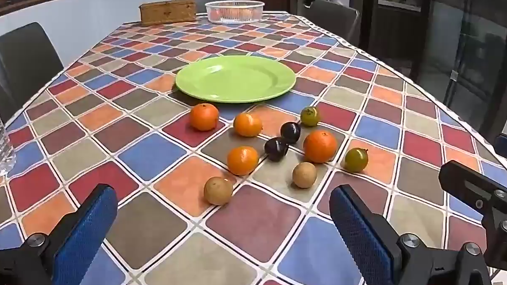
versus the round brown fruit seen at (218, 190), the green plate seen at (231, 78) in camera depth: farther
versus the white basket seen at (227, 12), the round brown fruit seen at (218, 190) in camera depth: closer
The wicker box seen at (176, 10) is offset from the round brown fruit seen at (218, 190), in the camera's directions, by 21cm left, 53cm up and 84cm forward.
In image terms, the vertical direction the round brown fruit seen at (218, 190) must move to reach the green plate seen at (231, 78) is up.
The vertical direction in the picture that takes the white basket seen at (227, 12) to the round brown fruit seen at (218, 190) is down.
